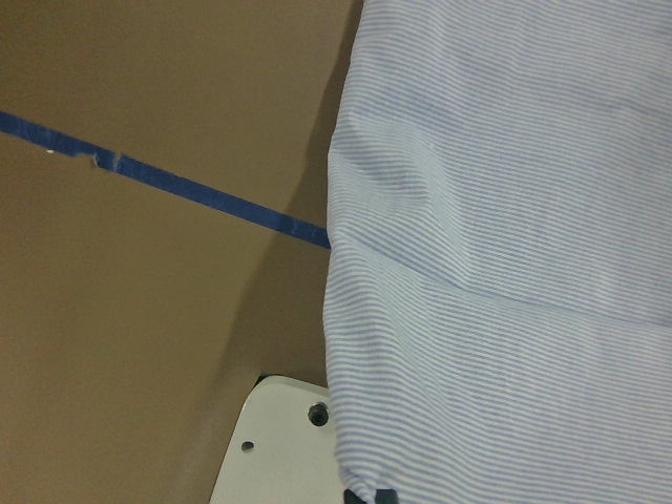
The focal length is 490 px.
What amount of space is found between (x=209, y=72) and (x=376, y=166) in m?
0.100

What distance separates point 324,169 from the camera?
0.260 meters

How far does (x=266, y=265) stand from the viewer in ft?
0.856

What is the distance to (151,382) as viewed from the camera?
261 millimetres

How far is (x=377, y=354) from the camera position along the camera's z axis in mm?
171

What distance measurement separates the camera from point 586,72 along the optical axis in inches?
10.44

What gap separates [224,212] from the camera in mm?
258

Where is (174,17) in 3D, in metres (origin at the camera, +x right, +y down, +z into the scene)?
(-0.083, -0.122, 0.251)

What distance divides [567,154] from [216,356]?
0.219m

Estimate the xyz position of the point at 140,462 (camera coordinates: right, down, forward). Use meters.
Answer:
(-0.106, 0.112, 0.263)

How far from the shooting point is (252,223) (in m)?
0.259

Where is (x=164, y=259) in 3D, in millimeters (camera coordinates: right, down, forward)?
(-91, 3, 258)

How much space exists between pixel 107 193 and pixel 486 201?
0.197 meters

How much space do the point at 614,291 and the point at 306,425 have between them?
0.583 feet

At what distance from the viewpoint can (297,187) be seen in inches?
10.23

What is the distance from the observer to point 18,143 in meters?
0.247

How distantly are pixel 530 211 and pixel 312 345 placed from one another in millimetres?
136

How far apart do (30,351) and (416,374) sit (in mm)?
205
